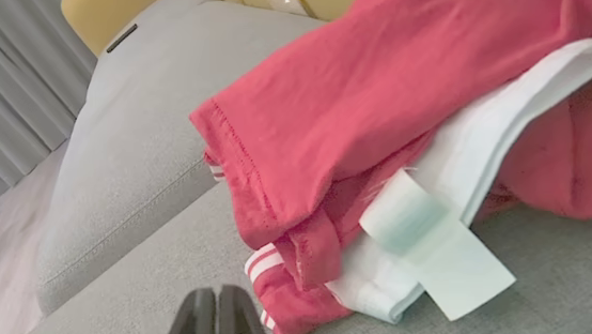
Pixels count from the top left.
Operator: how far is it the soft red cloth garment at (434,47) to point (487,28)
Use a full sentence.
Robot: In the real scene, the soft red cloth garment at (434,47) and point (487,28) are separated by 1.9 cm, point to point.
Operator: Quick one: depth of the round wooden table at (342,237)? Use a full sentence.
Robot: No round wooden table in view, so I can't say.
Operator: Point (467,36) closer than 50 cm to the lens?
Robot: Yes.
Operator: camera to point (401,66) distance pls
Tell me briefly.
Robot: The depth of point (401,66) is 23.0 cm.
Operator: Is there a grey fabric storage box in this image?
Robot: No.
